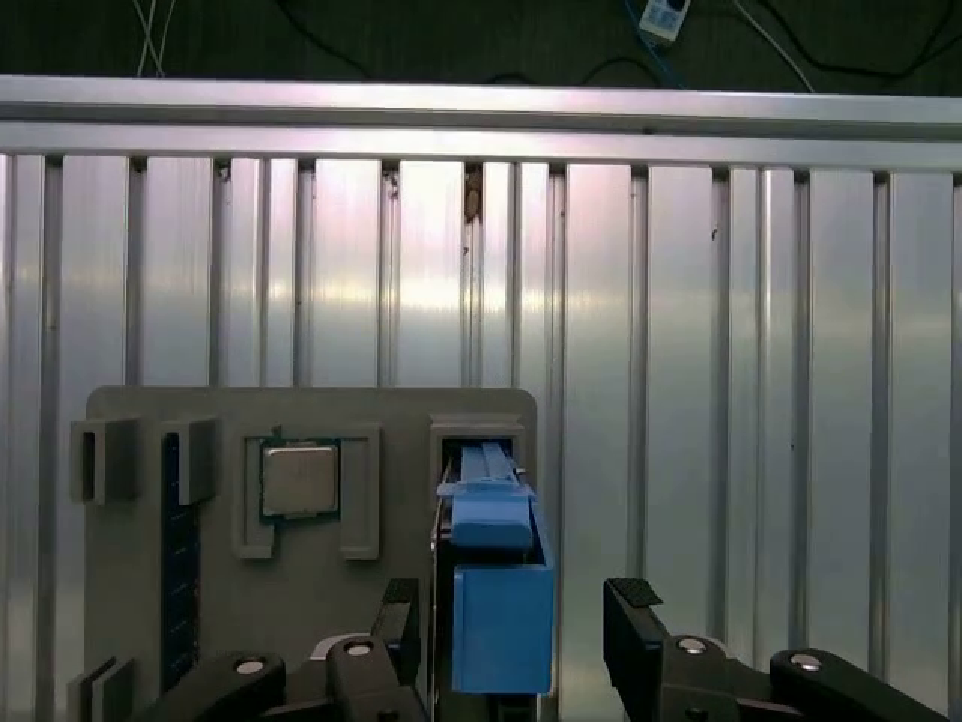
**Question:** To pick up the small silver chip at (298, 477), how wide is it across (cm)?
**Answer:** 3.2 cm

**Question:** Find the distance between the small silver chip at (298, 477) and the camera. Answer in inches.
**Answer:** The small silver chip at (298, 477) sits about 10.4 in away.

